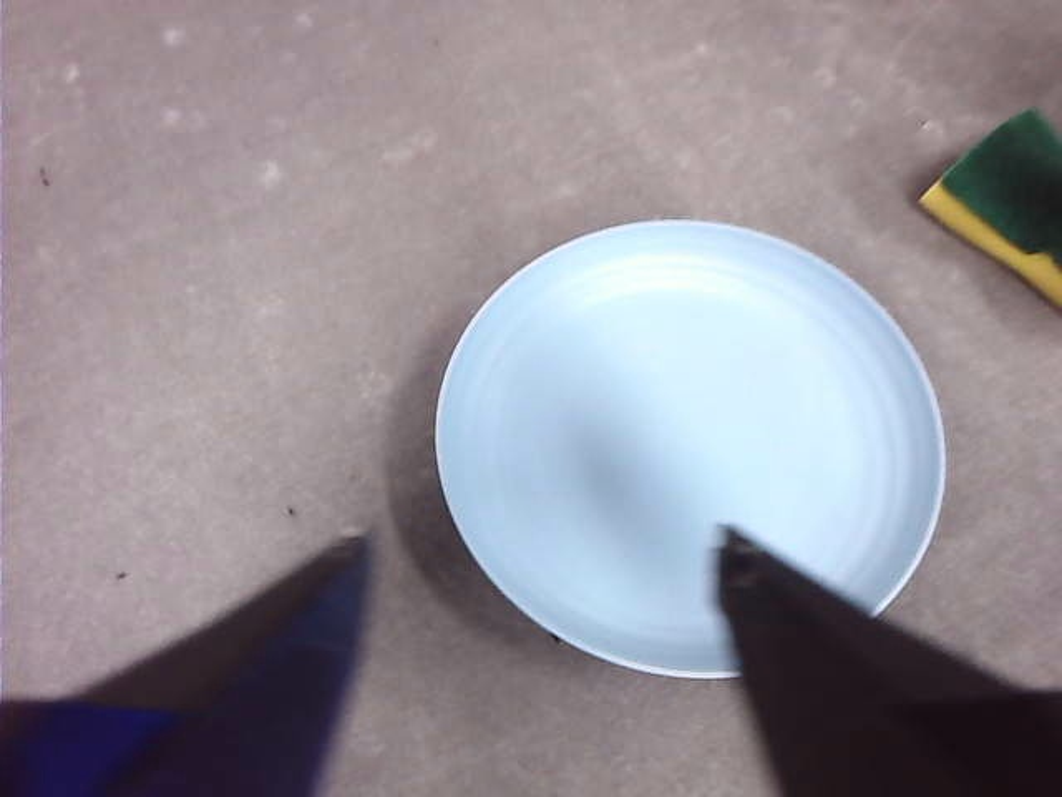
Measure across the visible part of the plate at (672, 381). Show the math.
Physical size ≈ 20.1 cm
Opposite edges: (462, 539), (910, 345)
Size in pixels = √((910 − 462)² + (539 − 345)²) = 488 px
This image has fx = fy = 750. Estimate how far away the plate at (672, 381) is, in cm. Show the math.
Depth = focal length × physical size ÷ size in pixels = 750 × 20.1 ÷ 488 = 30.9 cm
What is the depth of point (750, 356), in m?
0.338
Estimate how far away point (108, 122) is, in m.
0.436
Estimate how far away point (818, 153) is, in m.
0.396
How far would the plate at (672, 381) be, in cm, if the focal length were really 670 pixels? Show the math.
Depth = focal length × physical size ÷ size in pixels = 670 × 20.1 ÷ 488 = 27.6 cm
